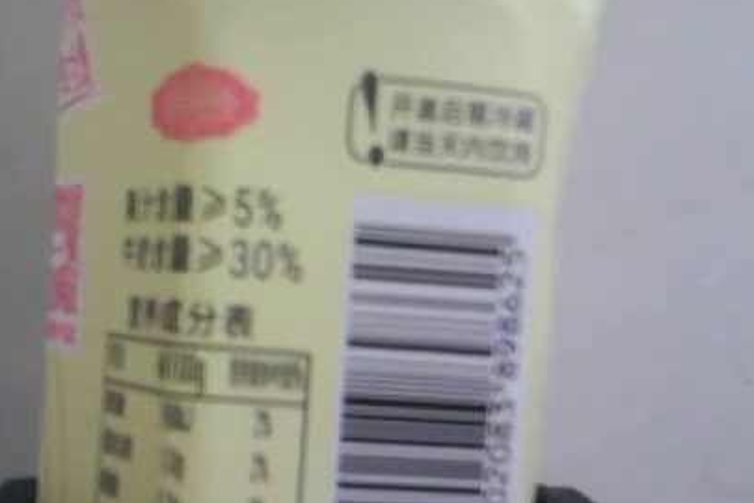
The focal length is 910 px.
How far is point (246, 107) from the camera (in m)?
0.08
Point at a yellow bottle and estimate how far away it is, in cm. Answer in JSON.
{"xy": [317, 105], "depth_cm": 8.1}
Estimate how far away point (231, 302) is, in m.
0.08
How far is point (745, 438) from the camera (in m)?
0.14
